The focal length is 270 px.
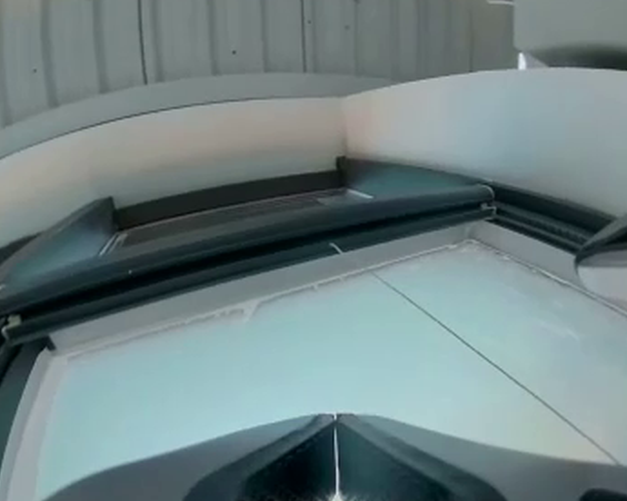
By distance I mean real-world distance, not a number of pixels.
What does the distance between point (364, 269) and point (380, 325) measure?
0.142m

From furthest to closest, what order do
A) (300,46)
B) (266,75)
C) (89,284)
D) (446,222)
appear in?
(300,46)
(266,75)
(446,222)
(89,284)

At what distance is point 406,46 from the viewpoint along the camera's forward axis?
1.375 metres

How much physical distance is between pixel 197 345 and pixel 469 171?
68.1 cm

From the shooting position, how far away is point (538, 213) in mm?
421

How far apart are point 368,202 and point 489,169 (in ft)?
1.228

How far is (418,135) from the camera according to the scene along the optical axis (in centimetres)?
74.5

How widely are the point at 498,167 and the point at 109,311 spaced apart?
73.4 centimetres

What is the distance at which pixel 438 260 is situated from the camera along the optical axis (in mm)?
464

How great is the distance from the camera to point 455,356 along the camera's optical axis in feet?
0.830

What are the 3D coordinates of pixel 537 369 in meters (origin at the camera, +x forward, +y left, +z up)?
(0.216, -0.232, -0.118)

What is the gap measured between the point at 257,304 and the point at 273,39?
52.58 inches

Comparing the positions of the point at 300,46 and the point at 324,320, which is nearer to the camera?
the point at 324,320

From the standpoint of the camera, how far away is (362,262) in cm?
43.7

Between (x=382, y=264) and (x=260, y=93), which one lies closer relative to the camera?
(x=382, y=264)

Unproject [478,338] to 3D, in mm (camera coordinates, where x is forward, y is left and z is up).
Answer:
(273, -191, -98)

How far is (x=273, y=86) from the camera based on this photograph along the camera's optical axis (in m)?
1.051

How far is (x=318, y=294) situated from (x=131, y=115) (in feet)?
3.295

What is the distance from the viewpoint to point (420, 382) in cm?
22.8

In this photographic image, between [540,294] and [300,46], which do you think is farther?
[300,46]

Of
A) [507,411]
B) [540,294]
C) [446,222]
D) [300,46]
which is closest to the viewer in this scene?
[507,411]

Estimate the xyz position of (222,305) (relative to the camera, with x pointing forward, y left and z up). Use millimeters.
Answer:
(363, 125, -74)

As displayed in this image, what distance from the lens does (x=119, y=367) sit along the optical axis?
10.70 inches
